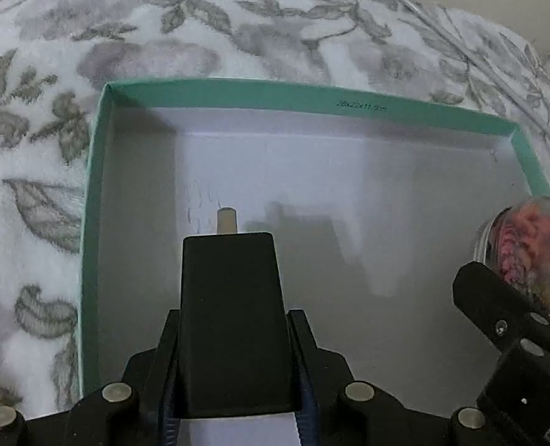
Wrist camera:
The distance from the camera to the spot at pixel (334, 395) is 80 millimetres.
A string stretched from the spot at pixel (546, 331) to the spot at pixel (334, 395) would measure 66 millimetres.
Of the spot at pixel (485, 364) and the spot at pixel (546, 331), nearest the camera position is the spot at pixel (546, 331).
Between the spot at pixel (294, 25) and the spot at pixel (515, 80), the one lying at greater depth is the spot at pixel (515, 80).
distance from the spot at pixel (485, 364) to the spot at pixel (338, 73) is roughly 174 millimetres
